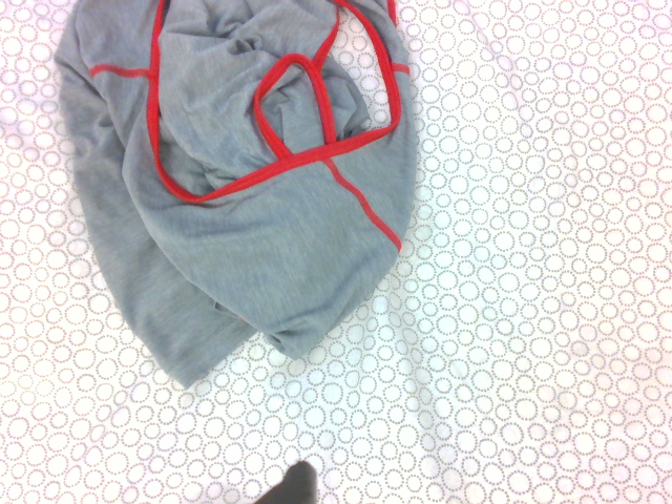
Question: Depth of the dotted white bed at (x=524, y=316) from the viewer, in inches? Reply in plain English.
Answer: Depth: 16.6 inches.

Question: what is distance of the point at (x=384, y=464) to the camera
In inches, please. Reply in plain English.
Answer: It's 16.3 inches away.

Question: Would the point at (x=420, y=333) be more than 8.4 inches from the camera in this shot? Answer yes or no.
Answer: Yes

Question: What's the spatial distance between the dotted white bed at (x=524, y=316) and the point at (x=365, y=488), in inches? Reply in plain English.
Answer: Straight line: 6.0 inches.

